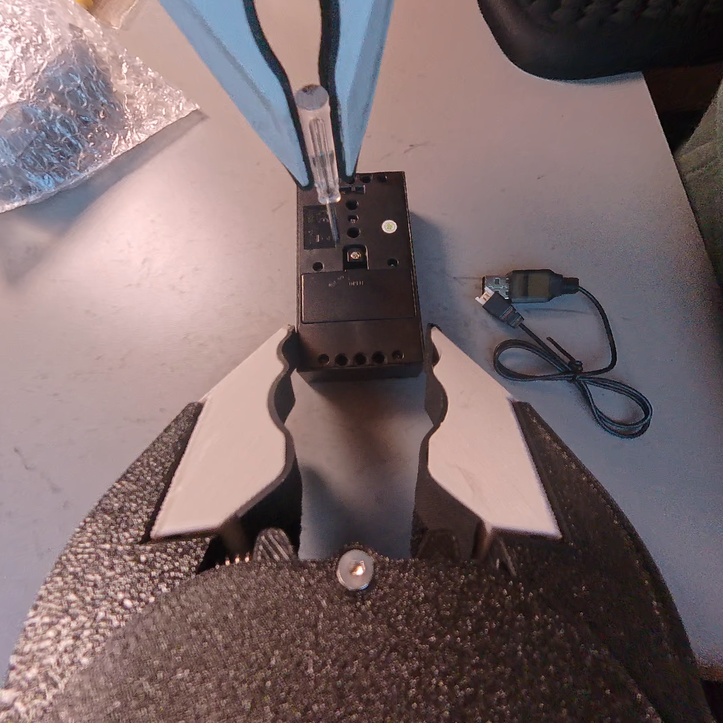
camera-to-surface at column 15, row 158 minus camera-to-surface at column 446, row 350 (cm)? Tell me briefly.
The gap is 5.5cm.
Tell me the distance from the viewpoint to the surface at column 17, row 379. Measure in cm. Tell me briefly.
Depth: 16.5cm.
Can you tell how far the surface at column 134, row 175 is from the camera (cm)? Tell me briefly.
20.0cm or so.
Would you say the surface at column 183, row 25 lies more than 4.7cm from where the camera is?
Yes.
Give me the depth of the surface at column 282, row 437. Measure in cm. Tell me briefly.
The depth is 8.1cm.
